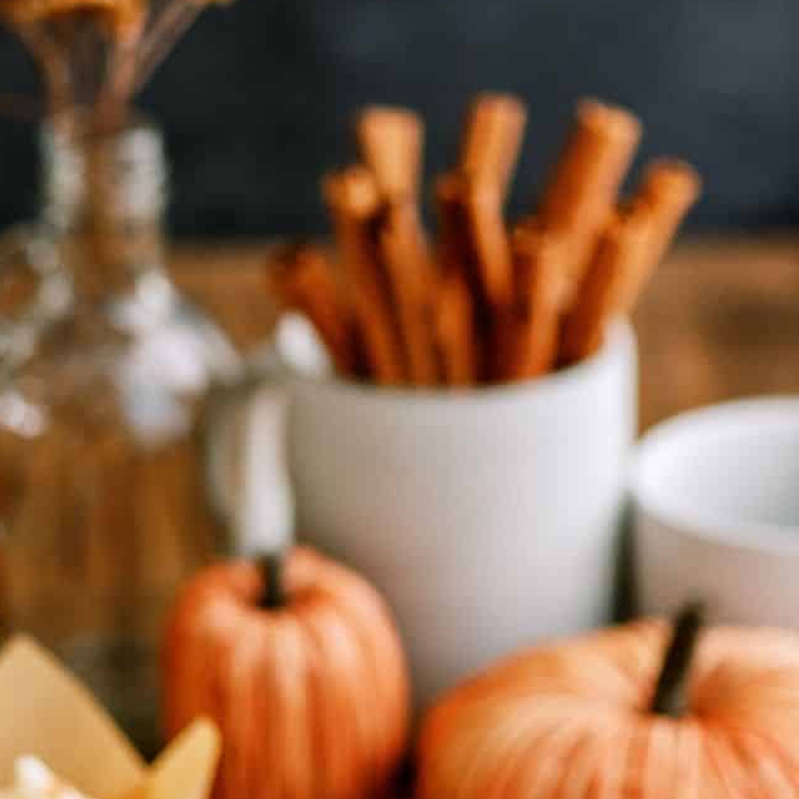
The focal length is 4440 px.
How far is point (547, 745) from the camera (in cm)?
107.4
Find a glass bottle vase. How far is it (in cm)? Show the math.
Pixel: (91, 415)
Opposite edges: (87, 131), (136, 741)
Size in the image = √((136 - 87)² + (741 - 131)²) = 612 px
Physical size ≈ 16.6 cm
Distance = focal length × physical size / size in the image = 4440 × 16.6 / 612 = 120.4 cm
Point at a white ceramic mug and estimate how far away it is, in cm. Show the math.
Pixel: (444, 495)
Opposite edges: (209, 459), (617, 522)
Size in the image = √((617 - 209)² + (522 - 459)²) = 413 px
Physical size ≈ 10.9 cm
Distance = focal length × physical size / size in the image = 4440 × 10.9 / 413 = 117.2 cm
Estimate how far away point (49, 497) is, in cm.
121.5
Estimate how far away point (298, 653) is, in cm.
111.3
